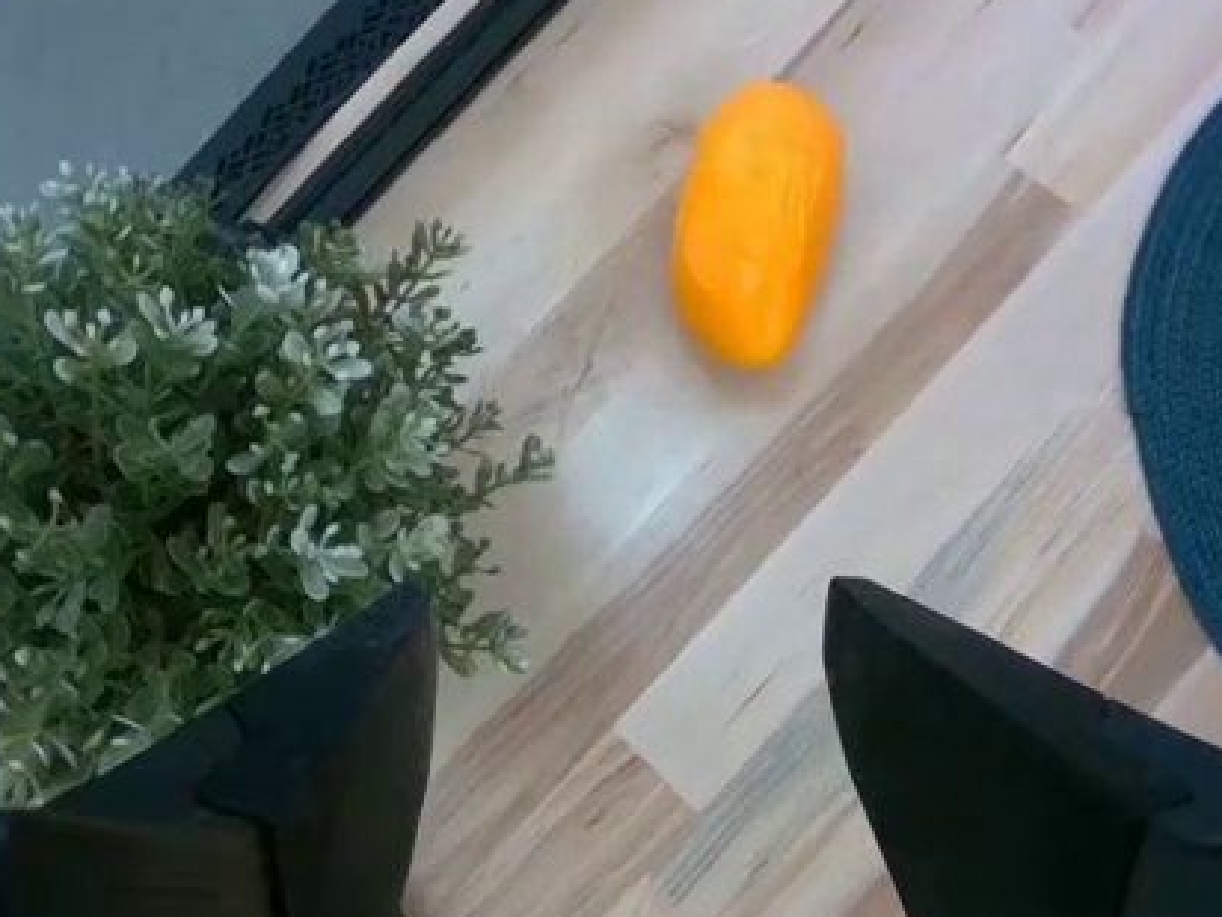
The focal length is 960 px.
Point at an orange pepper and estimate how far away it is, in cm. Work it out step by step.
Location: (757, 209)
Endpoints: (720, 354), (791, 84)
Size in the image = √((791 − 720)² + (354 − 84)²) = 279 px
True size ≈ 10.8 cm
Distance = focal length × true size / size in the image = 960 × 10.8 / 279 = 37.2 cm
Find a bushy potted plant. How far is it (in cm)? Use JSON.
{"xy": [164, 461], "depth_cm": 19.9}
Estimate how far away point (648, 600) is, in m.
0.37
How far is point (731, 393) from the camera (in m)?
0.38
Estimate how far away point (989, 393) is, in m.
0.36
